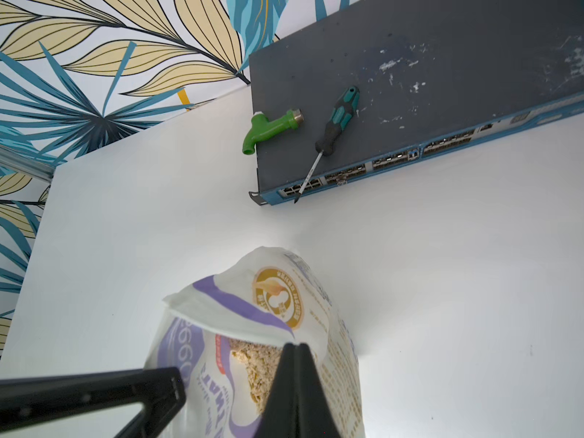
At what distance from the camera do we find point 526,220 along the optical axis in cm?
28.3

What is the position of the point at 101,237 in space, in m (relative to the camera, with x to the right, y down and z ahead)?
(-0.416, 0.037, 0.542)

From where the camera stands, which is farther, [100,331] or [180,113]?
[180,113]

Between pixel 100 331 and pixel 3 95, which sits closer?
pixel 100 331

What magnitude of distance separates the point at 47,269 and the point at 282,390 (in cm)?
75.9

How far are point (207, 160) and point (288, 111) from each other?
216 millimetres

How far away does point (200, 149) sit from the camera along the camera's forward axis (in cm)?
51.4

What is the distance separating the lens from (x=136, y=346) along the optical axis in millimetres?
424

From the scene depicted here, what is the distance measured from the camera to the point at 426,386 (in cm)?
27.2

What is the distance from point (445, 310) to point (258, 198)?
11.30 inches

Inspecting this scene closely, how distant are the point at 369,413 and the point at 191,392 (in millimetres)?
257

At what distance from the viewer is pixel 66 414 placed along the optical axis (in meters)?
0.09

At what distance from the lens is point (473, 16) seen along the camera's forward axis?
0.33 m

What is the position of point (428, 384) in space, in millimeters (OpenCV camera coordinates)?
(151, 170, 272)

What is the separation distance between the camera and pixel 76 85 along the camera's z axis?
50.8 cm

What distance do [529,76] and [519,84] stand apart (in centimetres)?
1.4

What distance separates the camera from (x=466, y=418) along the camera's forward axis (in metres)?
0.25

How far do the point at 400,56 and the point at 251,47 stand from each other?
282 millimetres

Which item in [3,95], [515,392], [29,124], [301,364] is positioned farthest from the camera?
[29,124]

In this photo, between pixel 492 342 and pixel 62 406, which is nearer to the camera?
pixel 62 406

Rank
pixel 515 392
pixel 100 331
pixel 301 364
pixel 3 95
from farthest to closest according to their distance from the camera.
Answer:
pixel 3 95 → pixel 100 331 → pixel 515 392 → pixel 301 364

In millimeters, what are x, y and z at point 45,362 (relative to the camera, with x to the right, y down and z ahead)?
(-479, 261, 486)

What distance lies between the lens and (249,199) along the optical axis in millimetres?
432
